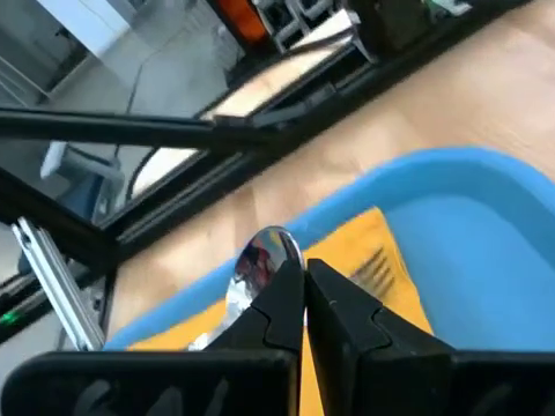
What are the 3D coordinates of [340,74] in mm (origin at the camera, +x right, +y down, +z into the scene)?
(56, -120, 339)

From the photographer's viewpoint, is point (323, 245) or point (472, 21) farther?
point (472, 21)

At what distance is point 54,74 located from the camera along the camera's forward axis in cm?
451.6

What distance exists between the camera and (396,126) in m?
0.28

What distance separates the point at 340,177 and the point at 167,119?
5.94 inches

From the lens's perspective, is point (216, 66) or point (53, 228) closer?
point (53, 228)

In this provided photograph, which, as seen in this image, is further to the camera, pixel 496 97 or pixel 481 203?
pixel 496 97

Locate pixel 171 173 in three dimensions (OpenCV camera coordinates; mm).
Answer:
(-116, -37, 406)

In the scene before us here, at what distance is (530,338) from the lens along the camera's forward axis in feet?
0.53

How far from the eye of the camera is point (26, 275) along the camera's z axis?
49.7cm

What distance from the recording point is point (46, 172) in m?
1.39

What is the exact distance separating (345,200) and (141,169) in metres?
0.34

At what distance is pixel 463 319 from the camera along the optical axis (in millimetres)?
180

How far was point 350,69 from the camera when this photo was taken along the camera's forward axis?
13.07 inches

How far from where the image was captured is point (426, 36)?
28.9cm

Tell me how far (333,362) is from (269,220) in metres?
0.23

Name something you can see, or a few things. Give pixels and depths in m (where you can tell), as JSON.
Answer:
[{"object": "fork", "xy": [372, 272], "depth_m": 0.198}, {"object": "silver spoon", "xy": [263, 265]}]

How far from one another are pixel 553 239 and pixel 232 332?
16.5 cm
